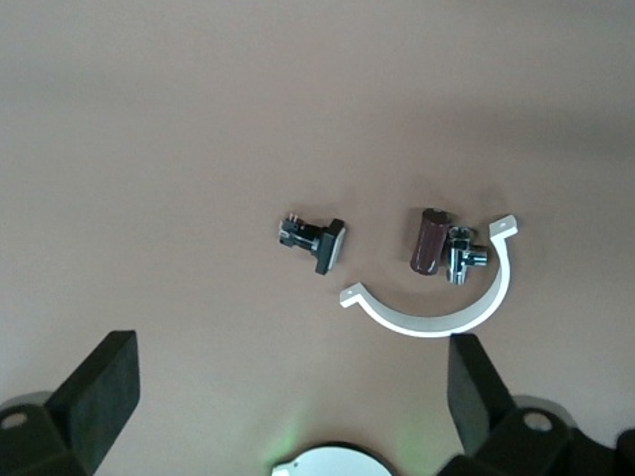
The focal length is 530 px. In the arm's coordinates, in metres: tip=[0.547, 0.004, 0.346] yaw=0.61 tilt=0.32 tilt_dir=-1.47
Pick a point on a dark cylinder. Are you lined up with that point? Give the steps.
Dark cylinder: at (435, 219)
Spot straight below the gripper: (374, 96)
Error right in the image ≈ 0.062 m
Error up in the image ≈ -0.116 m
Image right, in the arm's axes = (cos(yaw), sin(yaw)) = (cos(0.61), sin(0.61)) = (0.820, 0.573)
Image up, in the arm's axes = (-sin(yaw), cos(yaw)) = (-0.573, 0.820)
Move = error right × image right + error up × image up = 0.062 × (0.820, 0.573) + (-0.116) × (-0.573, 0.820) = (0.117, -0.060) m
Goal = tip + move = (0.547, 0.004) + (0.117, -0.060) = (0.664, -0.056) m
Length of the move = √(0.117² + (-0.060)²) = 0.131 m
Lined up (within 0.02 m)? 0.131 ≥ 0.02, so no
